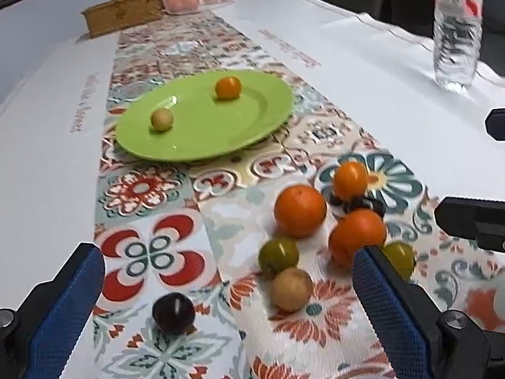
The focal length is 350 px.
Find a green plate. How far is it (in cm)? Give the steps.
Position in the image: (210, 126)
Edges: (115, 136), (292, 96)
Apparent size = sqrt((292 - 115)^2 + (136 - 96)^2) = 181 px
Physical size ≈ 21.0 cm
Depth = focal length * physical size / apparent size = 350 * 21.0 / 181 = 40.6 cm
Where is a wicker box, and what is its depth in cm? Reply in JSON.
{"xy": [106, 18], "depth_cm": 102.4}
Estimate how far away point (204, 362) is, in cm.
18.2
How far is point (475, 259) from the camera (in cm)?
19.5
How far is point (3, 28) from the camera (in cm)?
162.4
